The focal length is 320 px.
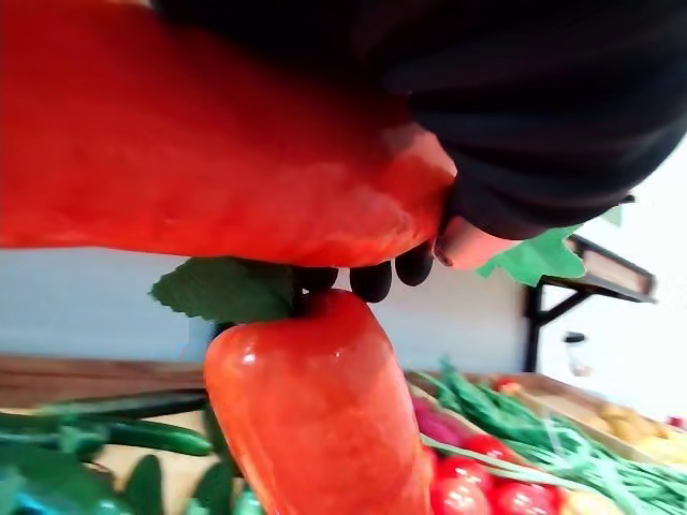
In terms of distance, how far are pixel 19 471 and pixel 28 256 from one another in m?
0.293

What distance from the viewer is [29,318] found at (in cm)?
35.5

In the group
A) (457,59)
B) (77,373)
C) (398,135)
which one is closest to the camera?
(457,59)

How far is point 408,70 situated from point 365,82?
19 mm

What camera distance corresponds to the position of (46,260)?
365mm

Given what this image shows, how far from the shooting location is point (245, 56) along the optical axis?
0.206 ft

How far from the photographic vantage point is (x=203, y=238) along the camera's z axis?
6.4cm

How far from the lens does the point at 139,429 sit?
0.245 metres

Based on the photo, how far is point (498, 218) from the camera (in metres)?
0.075

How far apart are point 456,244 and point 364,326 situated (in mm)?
43

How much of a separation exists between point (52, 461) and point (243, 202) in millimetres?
224

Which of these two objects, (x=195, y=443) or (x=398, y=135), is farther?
(x=195, y=443)

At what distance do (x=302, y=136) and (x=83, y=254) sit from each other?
0.445 metres

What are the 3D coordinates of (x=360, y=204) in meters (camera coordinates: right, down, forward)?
(0.002, -0.015, 0.078)

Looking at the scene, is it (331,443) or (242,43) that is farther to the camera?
(331,443)

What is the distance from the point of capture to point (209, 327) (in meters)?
0.458

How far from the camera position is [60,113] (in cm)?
4.9

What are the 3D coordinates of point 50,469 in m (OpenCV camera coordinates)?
(-0.164, 0.110, 0.172)

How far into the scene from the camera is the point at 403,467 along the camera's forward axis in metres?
0.121

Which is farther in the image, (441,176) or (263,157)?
(441,176)

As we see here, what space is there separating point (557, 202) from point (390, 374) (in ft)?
0.267

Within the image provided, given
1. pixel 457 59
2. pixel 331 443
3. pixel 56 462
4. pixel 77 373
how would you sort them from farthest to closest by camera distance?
pixel 77 373, pixel 56 462, pixel 331 443, pixel 457 59

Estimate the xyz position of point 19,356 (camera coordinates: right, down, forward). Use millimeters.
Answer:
(-335, 90, 320)
